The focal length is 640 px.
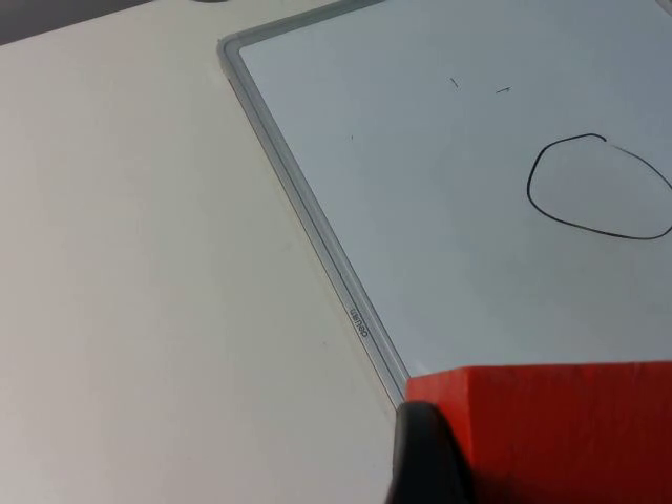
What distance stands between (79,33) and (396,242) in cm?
35.0

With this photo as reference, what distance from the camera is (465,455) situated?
0.335 feet

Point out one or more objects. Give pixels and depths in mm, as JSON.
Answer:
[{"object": "circle", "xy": [600, 189], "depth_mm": 475}, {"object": "orange cube", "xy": [567, 431], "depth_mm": 100}]

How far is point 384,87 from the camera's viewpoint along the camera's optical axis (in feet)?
1.737

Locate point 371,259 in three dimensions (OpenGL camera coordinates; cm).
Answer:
(2.2, 0.3, -44.9)

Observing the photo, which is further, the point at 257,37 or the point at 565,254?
the point at 257,37

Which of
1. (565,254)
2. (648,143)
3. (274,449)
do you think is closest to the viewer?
(274,449)

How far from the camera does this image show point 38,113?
52.7 cm

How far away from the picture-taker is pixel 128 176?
1.621 ft

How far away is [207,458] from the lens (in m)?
0.387

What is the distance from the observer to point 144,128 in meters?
0.517

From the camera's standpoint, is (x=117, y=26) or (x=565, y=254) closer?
(x=565, y=254)

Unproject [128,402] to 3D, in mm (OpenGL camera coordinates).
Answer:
(-132, -87, -406)

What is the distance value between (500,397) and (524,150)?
1.387 feet

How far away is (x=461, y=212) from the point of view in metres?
0.467

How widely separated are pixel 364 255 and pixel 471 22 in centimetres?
25.5

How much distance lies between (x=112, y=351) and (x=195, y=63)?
264 mm

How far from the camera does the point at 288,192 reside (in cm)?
48.1
